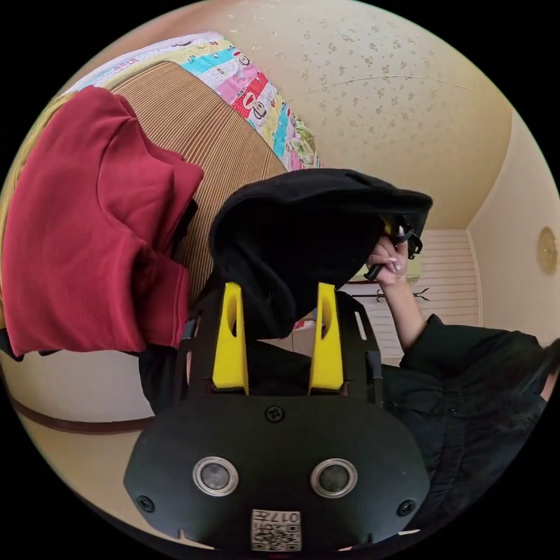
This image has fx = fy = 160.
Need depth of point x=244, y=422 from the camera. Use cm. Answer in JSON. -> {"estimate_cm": 4.2}
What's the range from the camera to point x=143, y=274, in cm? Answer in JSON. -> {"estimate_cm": 12.3}
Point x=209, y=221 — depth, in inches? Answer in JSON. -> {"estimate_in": 14.8}
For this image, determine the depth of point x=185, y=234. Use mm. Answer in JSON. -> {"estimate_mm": 298}
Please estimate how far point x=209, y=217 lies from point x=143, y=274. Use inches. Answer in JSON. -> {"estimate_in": 12.0}
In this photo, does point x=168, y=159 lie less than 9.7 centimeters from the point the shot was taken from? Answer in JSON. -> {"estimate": false}
